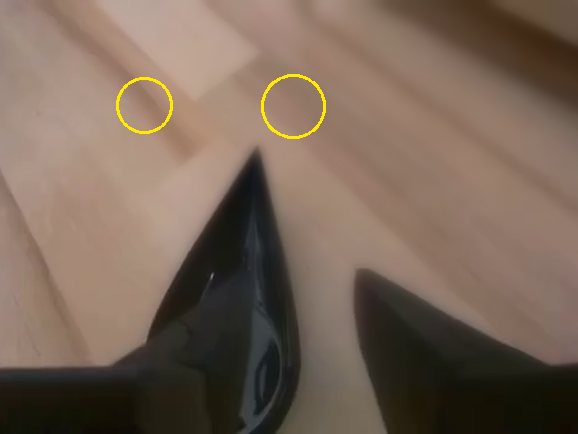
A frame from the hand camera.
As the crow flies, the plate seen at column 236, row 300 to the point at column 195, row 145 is one hundred nine millimetres.
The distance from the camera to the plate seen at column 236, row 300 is eighty-two millimetres.
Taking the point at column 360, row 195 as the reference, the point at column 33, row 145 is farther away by thirty-seven millimetres.
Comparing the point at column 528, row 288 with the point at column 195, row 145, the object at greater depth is the point at column 195, row 145.
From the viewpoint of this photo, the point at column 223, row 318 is seventy-three millimetres away.
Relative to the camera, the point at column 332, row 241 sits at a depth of one hundred forty-six millimetres.
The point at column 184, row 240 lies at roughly one hundred fifty-four millimetres from the camera.
